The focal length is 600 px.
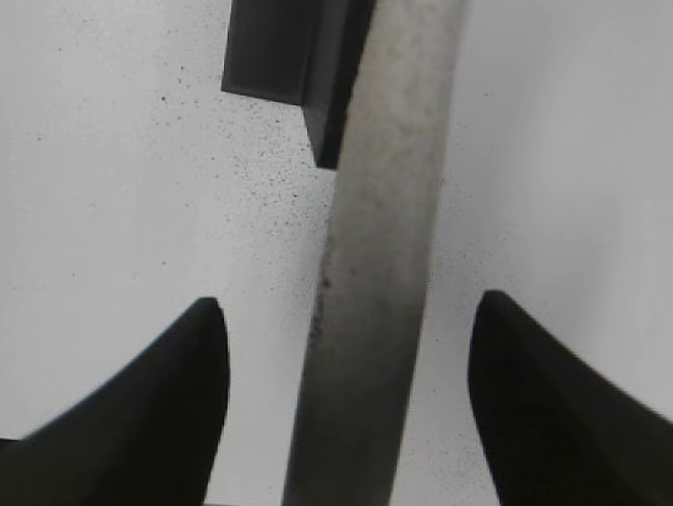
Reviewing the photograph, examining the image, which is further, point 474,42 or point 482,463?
point 482,463

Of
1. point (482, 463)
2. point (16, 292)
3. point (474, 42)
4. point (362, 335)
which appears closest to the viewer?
point (362, 335)

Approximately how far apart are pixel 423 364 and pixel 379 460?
6.83 inches

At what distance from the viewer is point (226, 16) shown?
21.3cm

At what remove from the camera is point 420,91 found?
8.9 centimetres

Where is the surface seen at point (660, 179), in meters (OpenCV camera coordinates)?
(0.135, -0.031, 0.247)

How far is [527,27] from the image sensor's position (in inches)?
8.73

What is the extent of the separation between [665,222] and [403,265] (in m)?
0.208

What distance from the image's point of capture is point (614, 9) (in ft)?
0.726

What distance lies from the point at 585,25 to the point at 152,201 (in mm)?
179

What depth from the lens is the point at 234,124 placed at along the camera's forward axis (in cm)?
22.7

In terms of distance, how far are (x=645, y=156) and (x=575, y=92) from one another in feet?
0.138

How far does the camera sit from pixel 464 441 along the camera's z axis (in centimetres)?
28.6

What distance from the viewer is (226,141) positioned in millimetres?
228

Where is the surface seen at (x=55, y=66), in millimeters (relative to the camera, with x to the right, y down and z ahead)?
(-99, -66, 215)

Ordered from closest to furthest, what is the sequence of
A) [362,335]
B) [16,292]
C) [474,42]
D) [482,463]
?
1. [362,335]
2. [474,42]
3. [16,292]
4. [482,463]

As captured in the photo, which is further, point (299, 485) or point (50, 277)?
point (50, 277)

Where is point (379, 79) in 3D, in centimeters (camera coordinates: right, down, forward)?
(0.7, -2.6, 8.9)

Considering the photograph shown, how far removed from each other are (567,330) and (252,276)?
0.142 meters

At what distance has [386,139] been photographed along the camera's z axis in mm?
89

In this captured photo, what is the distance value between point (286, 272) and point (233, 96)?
0.074m

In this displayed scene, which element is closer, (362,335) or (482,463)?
(362,335)

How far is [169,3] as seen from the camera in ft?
0.691
